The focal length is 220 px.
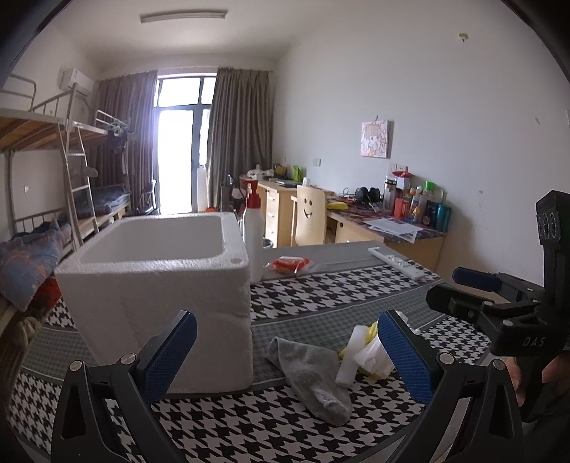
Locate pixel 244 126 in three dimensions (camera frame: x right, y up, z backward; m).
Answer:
(-0.734, 2.101, -3.334)

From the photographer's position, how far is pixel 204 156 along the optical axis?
3.442 m

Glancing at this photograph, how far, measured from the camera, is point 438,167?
3.331ft

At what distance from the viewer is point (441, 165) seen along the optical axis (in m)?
0.988

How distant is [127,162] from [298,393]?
11.954ft

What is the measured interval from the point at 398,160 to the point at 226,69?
3.444 m

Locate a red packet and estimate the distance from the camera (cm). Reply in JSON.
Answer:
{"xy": [289, 265], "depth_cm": 47.4}

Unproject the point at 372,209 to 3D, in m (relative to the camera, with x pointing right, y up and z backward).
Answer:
(0.546, 0.247, -1.320)

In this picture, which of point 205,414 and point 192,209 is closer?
point 205,414

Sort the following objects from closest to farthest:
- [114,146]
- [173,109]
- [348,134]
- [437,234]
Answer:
[437,234] < [348,134] < [114,146] < [173,109]

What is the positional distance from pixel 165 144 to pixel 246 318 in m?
4.014

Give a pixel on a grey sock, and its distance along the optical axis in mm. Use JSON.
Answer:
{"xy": [314, 374], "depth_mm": 223}

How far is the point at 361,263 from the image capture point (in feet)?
1.818

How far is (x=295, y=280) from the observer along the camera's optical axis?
456 mm

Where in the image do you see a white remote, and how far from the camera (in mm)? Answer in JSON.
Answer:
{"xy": [397, 263], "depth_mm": 527}

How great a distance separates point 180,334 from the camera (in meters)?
0.085

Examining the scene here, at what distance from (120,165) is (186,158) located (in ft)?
3.992

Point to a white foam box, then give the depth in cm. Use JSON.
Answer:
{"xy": [160, 285], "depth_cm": 13.6}

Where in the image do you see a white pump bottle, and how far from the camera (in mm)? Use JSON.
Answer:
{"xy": [254, 232], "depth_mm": 396}

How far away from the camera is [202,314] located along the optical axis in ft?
0.510

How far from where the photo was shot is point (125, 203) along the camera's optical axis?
8.768 feet

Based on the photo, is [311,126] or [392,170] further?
[311,126]
